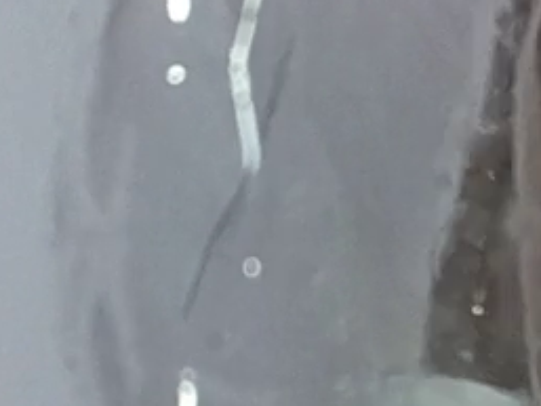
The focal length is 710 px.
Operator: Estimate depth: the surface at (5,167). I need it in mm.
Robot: 542 mm
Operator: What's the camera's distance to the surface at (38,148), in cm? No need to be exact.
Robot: 55 cm
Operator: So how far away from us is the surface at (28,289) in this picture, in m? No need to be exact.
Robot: 0.53 m
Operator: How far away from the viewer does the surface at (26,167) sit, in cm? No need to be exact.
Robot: 55 cm
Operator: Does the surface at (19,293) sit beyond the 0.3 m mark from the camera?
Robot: yes
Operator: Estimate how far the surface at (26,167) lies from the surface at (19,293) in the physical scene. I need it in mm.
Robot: 98 mm
